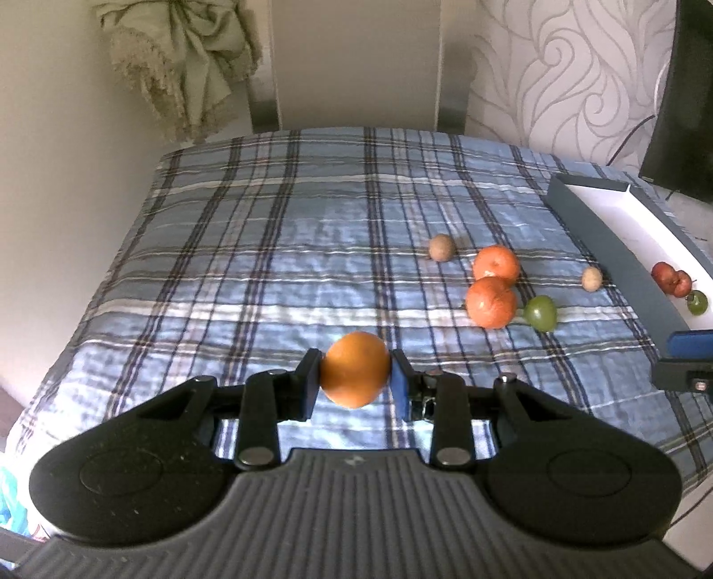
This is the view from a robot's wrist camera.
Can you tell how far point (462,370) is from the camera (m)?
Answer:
0.210m.
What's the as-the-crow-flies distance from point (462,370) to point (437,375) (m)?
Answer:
0.117m.
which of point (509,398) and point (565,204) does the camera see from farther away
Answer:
Point (565,204).
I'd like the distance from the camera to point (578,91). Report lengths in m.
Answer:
0.495m.
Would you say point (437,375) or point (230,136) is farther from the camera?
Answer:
Point (230,136).
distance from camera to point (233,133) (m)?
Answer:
0.549m.
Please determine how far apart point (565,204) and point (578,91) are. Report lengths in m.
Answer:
0.404m.
